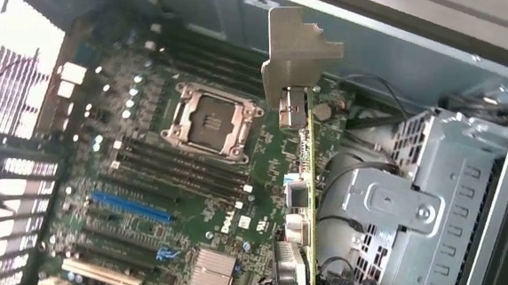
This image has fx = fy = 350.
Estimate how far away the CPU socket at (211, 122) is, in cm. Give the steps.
Real size ≈ 8.5 cm
Endpoints: (175, 111), (248, 135)
Apparent size = √((248 − 175)² + (135 − 111)²) = 77 px
Distance = focal length × real size / apparent size = 350 × 8.5 / 77 = 38.6 cm
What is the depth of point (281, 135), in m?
0.40
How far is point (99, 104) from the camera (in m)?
0.39
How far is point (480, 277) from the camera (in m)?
0.25
